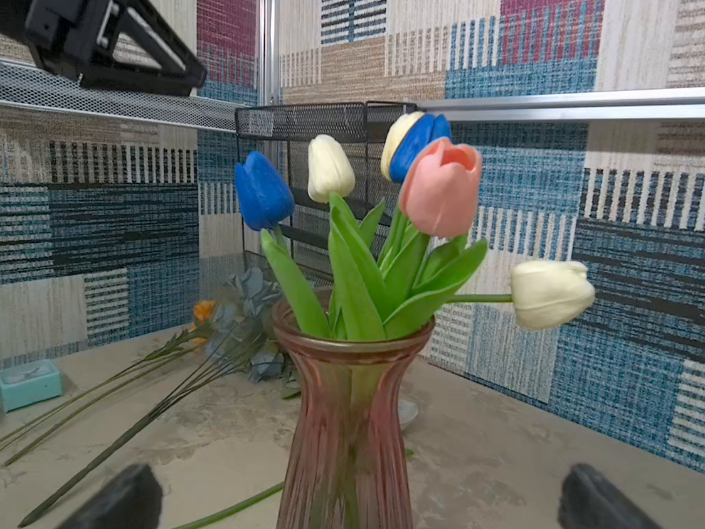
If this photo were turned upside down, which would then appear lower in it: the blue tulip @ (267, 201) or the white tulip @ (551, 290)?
the blue tulip
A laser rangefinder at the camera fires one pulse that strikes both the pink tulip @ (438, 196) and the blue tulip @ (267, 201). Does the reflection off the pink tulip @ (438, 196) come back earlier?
yes
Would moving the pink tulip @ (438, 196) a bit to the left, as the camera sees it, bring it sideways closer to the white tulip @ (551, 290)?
no
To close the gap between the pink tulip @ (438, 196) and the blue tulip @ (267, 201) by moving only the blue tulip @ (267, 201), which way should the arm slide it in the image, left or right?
right
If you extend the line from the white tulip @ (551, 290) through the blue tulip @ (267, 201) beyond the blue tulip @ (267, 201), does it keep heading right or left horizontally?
left
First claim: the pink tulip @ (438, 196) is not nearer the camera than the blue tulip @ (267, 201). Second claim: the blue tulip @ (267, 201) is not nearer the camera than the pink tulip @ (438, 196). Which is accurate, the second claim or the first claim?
the second claim
